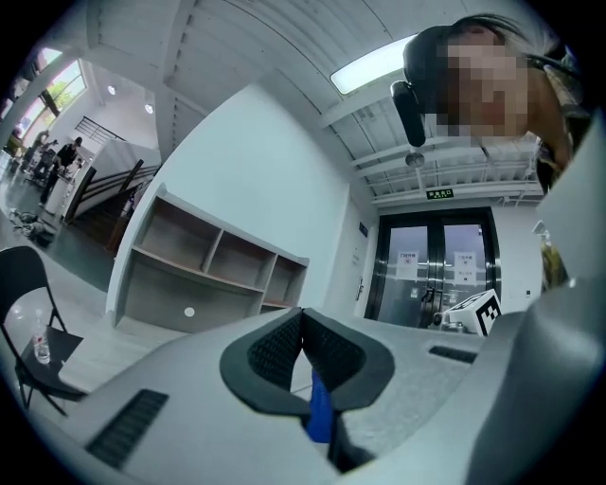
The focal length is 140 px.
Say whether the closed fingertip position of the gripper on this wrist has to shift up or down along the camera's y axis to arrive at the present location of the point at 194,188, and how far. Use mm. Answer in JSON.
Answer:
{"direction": "up", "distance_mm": 322}

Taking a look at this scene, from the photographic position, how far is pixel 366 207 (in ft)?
6.730

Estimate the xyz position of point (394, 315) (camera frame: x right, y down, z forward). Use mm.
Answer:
(1386, 1134, 1815)

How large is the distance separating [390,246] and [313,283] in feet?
5.872

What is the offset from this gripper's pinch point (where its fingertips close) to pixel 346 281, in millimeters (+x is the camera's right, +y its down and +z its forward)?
(502, 426, 1514)

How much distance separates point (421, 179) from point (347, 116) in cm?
120.4

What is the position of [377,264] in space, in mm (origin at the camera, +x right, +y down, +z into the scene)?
(1244, 392, 2224)

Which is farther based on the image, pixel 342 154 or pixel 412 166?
pixel 342 154

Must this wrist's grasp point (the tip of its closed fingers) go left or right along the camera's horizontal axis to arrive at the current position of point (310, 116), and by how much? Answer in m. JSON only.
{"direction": "right", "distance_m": 0.065}

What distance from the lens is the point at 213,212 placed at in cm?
66.8

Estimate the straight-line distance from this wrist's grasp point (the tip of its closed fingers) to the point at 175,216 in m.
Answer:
0.758

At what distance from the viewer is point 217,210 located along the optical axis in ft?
2.234

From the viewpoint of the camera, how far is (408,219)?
2.163 meters

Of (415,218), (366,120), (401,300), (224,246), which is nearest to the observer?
(224,246)

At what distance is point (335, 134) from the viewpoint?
1.509 metres

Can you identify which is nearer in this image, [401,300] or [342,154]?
[342,154]

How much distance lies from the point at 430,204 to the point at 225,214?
2.861 metres

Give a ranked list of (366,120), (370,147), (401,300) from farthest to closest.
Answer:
(401,300) → (370,147) → (366,120)

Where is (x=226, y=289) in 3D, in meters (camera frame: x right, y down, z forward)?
(-0.407, 0.257, 0.691)

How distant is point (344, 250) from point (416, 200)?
1.650 m

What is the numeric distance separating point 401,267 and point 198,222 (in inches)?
100.89

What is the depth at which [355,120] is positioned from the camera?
4.265ft

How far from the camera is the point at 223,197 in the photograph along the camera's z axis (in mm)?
703

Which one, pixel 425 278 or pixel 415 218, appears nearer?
pixel 425 278

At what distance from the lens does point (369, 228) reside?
2.132 m

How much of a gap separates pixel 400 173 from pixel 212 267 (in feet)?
8.105

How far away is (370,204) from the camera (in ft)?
7.136
